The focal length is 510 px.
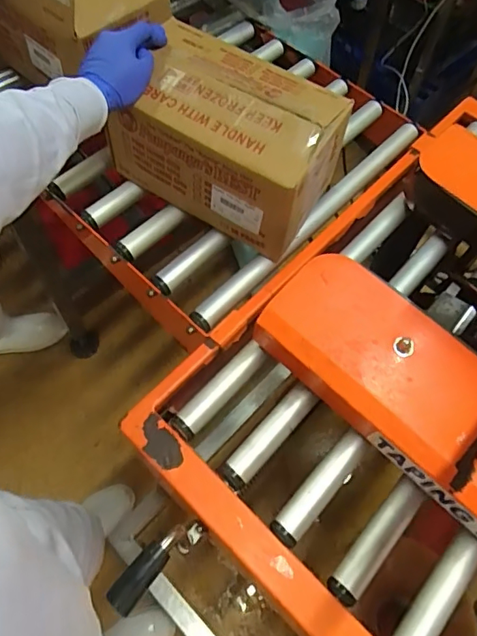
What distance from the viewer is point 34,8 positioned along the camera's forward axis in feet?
1.990

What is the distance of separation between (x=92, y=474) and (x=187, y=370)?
82.0 cm

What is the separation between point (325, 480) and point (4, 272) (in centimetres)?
112.2

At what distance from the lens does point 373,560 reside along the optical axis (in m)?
0.537

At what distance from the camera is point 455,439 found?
1.656ft

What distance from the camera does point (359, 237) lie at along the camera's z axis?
0.701 metres

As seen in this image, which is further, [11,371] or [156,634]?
[11,371]

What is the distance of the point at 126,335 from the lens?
1502 millimetres

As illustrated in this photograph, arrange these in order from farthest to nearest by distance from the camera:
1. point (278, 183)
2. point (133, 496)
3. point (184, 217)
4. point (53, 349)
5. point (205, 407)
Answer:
1. point (53, 349)
2. point (133, 496)
3. point (184, 217)
4. point (205, 407)
5. point (278, 183)

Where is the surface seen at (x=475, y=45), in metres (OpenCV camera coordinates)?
(0.902, -1.039, 1.821)

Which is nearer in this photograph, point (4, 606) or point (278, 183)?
point (4, 606)

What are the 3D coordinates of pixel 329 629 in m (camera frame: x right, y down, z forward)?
(0.086, 0.287, 0.511)

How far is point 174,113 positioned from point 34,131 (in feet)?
0.617

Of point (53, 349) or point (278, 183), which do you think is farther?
point (53, 349)

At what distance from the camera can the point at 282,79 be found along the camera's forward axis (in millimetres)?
598

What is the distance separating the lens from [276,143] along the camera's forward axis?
0.540 meters

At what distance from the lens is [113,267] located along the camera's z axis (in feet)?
2.242

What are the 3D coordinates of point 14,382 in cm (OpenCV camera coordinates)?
(-59.3, 16.3, 139.4)

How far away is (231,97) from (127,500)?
1039mm

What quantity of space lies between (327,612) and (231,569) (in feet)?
2.430

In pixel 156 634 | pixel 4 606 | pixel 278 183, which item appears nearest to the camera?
pixel 4 606

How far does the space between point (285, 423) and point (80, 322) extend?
962 mm

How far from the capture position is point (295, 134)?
0.532 meters
